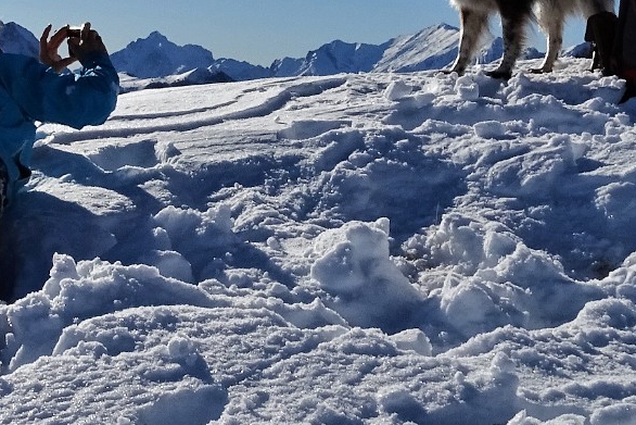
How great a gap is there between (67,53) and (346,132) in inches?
56.9

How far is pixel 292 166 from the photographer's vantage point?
3.84m

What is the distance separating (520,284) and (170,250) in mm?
1134

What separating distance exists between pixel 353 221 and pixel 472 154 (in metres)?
0.71

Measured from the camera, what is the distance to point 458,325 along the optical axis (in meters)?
2.51

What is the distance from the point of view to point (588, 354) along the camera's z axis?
228cm

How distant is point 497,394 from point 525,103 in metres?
2.66

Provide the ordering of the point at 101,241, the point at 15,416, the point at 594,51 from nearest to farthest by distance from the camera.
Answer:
the point at 15,416 → the point at 101,241 → the point at 594,51

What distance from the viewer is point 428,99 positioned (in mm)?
4798

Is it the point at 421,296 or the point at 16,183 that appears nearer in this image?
the point at 421,296

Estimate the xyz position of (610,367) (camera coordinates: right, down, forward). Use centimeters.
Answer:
(69, 37, 222)

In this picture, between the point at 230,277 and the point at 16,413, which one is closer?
the point at 16,413

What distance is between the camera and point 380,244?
2.83 m

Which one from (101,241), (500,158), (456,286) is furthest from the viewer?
(500,158)

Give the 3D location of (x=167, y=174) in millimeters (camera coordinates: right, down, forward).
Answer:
(-683, -171, 3809)

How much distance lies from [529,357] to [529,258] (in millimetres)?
677

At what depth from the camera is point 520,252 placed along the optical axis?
287 cm

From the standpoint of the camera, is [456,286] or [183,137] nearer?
[456,286]

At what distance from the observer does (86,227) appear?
323 cm

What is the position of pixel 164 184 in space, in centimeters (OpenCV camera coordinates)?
(-68, -12, 372)

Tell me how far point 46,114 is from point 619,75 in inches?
120

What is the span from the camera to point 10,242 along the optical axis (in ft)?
10.7

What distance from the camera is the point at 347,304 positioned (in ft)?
8.62
